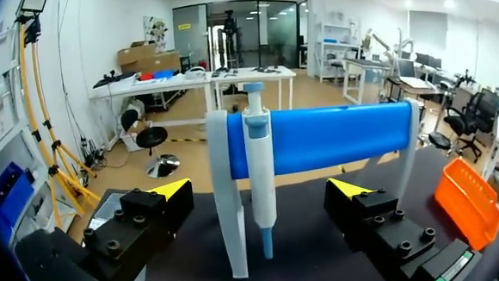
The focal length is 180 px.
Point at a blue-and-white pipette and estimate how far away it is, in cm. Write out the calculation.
Location: (259, 150)
Edge pixels: (248, 171), (274, 169)
Apparent size = √((274 − 248)² + (171 − 169)²) = 26 px
Real size ≈ 2.3 cm
Distance = focal length × real size ÷ apparent size = 180 × 2.3 ÷ 26 = 15.9 cm
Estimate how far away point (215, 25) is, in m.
5.078
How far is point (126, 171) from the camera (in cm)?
146.5
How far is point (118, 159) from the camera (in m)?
1.613
